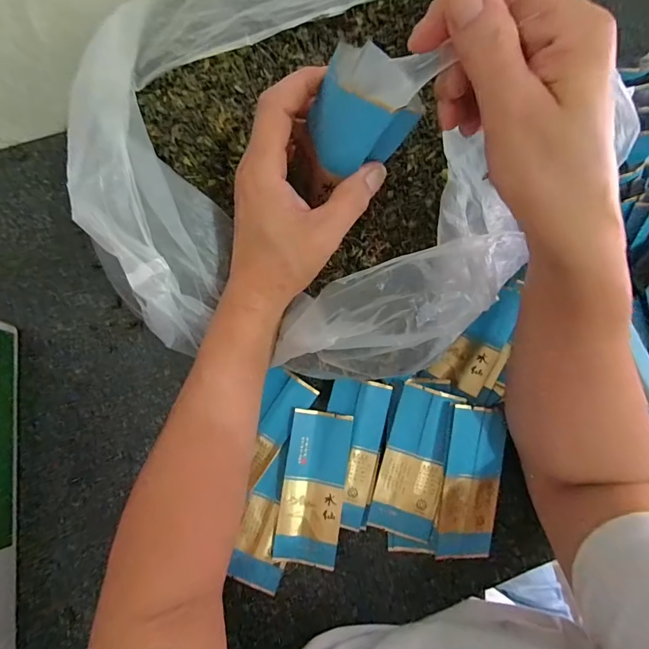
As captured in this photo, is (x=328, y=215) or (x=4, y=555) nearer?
(x=328, y=215)

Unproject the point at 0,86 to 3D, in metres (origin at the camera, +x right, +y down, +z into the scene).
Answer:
(-0.332, -0.244, 0.409)

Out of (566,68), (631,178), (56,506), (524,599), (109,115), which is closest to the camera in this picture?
(566,68)

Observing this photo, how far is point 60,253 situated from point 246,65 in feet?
0.925

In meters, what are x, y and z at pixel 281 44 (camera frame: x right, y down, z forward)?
(-0.036, -0.232, 0.330)

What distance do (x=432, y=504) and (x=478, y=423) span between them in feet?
0.264

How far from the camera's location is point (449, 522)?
13.17 inches

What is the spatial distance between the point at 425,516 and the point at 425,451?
5.5 cm

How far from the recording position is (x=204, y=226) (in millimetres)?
280

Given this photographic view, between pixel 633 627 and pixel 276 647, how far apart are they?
0.259 metres

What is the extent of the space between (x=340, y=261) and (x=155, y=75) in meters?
0.189

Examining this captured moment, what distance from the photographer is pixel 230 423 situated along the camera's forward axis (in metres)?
0.266

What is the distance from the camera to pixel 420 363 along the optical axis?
275 millimetres

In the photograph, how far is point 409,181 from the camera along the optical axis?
0.327 meters

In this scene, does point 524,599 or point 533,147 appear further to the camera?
point 524,599

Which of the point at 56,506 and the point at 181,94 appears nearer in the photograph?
the point at 181,94

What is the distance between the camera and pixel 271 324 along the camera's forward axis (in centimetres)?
27.1

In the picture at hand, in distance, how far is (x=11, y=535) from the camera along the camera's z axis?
0.348 meters

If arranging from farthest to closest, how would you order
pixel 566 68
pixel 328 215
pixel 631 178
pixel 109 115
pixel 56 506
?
pixel 56 506 > pixel 631 178 > pixel 109 115 > pixel 328 215 > pixel 566 68

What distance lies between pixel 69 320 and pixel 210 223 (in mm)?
231

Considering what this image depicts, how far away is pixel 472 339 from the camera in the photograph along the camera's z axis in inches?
15.03

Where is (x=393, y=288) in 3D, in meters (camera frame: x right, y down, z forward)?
(0.040, -0.021, 0.235)

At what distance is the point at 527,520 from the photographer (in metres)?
0.347
